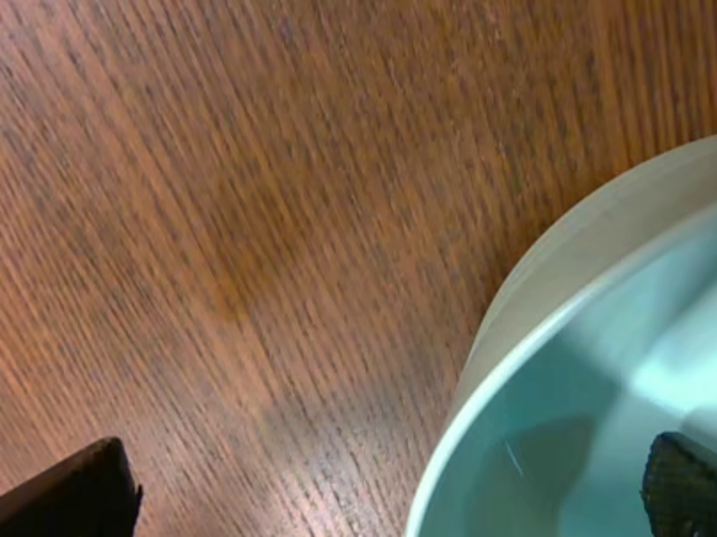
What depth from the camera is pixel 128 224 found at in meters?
0.109

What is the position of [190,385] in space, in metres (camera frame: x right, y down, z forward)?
(-0.034, 0.024, 0.122)

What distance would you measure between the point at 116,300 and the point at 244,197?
0.115 feet

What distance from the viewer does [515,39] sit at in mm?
88

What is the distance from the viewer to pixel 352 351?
0.114 meters

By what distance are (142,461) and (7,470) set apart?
1.30 inches

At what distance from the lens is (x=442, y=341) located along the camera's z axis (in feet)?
0.362

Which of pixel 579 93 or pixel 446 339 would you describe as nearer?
pixel 579 93

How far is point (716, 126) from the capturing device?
0.291 ft

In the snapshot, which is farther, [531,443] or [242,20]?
[531,443]

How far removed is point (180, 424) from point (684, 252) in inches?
4.13

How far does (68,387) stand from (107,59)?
0.226 ft

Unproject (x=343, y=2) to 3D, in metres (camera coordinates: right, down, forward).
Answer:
(-0.002, -0.041, 0.089)

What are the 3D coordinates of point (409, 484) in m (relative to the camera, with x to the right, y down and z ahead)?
(0.011, 0.047, 0.125)

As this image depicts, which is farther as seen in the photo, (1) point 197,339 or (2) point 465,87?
(1) point 197,339

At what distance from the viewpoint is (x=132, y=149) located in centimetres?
10.3

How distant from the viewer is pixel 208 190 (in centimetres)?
10.4

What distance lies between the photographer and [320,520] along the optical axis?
0.133m

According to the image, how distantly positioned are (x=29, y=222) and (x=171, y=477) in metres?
0.063

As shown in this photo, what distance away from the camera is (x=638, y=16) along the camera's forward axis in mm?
84

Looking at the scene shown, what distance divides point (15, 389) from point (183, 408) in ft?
0.120
